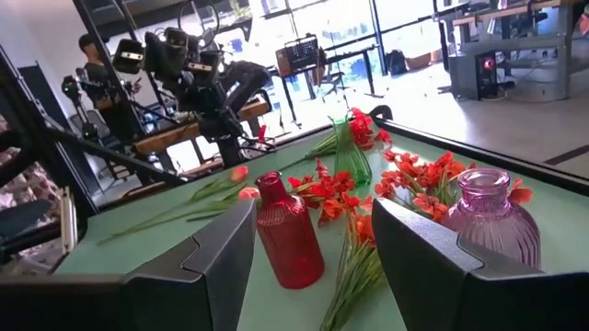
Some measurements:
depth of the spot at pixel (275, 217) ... 30.0 cm
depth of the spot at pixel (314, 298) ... 29.9 cm
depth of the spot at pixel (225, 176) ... 71.3 cm
